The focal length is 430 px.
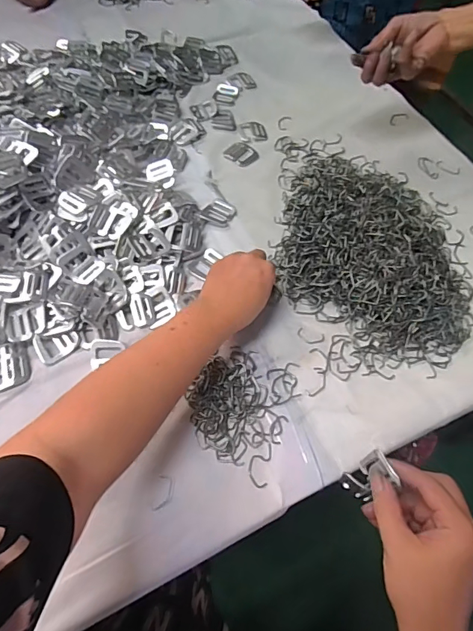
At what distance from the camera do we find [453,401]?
49.2 centimetres

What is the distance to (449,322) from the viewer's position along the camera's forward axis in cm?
52.5

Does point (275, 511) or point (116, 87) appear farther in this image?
point (116, 87)

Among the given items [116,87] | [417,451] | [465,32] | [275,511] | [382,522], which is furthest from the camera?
[417,451]

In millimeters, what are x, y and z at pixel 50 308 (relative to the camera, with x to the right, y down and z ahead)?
(-211, -8, 495)

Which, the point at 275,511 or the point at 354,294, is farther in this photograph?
the point at 354,294

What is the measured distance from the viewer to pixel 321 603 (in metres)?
0.951

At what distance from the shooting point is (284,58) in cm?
81.8

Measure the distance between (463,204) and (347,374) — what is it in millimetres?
343

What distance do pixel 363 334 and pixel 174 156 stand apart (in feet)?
1.260

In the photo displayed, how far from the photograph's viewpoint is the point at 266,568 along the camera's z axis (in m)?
1.012

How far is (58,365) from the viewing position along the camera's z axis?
1.579ft

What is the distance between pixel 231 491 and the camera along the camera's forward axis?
1.414 ft

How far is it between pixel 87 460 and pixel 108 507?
0.132m

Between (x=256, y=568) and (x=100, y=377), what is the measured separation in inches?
34.12

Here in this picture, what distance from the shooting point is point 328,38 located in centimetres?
85.8

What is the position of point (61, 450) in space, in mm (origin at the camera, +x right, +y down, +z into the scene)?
(-121, 93, 300)

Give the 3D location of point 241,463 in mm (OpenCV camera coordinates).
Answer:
(5, 150, 442)

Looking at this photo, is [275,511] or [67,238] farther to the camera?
[67,238]

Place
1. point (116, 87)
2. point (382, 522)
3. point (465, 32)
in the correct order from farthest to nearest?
1. point (116, 87)
2. point (465, 32)
3. point (382, 522)

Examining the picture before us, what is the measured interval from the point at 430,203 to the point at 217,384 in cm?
42.1

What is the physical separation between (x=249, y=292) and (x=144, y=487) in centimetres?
22.1

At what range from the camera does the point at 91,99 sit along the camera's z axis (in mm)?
663
